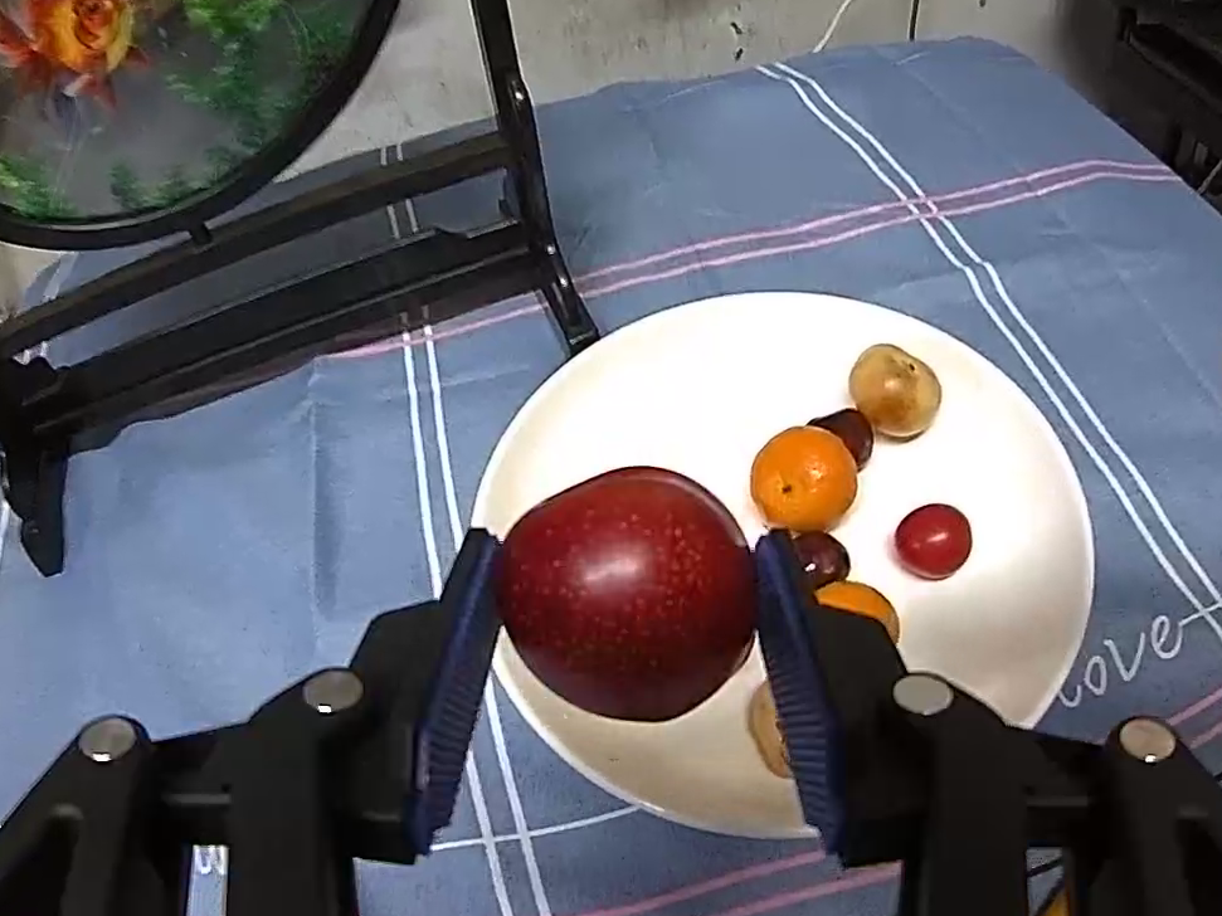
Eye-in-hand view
* **width of the dark red fruit at (627, 593) (millimetres):** 37
* **true width of the small orange fruit at (802, 473) (millimetres):** 43
* **true distance the small orange fruit at (802, 473) to the white plate at (690, 388) (millimetres):** 87
